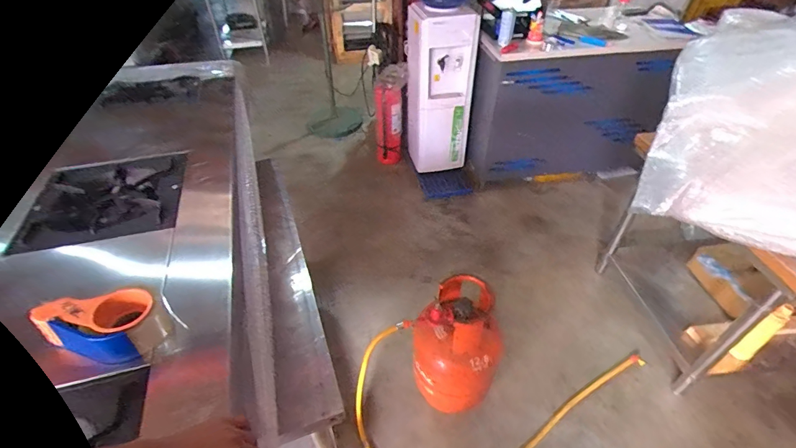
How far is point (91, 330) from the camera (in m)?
0.55
